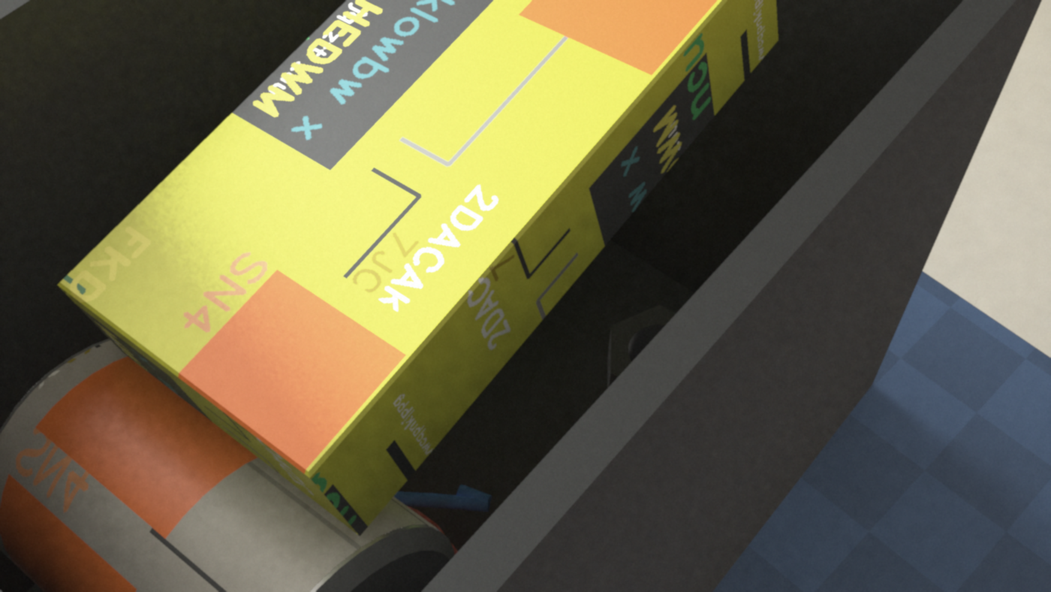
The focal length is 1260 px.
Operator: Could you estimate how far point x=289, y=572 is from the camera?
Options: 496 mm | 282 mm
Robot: 282 mm
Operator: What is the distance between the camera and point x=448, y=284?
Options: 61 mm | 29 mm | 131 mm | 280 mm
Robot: 280 mm
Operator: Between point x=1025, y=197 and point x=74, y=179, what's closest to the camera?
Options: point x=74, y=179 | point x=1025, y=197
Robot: point x=74, y=179
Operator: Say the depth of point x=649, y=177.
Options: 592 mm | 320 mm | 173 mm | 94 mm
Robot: 320 mm
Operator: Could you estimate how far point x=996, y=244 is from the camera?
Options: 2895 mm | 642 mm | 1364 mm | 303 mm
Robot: 1364 mm
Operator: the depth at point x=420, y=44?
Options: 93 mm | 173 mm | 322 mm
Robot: 322 mm
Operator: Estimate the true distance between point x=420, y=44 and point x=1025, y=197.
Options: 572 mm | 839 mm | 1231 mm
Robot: 1231 mm
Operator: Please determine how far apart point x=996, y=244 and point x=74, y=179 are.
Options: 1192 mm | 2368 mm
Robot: 1192 mm
